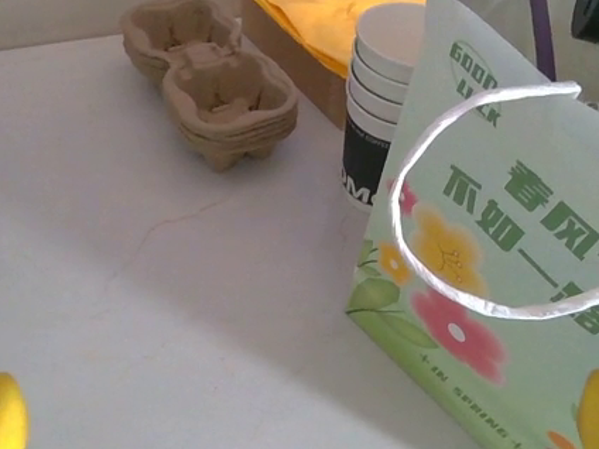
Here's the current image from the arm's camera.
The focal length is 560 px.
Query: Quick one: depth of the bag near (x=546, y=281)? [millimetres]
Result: 243
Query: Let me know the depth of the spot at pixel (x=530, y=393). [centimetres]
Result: 29.3
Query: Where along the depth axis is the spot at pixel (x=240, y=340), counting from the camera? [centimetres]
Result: 39.6
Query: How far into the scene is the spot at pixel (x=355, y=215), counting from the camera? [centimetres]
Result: 48.2
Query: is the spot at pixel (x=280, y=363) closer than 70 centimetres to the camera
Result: yes
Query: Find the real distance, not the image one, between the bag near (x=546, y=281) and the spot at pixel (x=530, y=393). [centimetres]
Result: 8.1
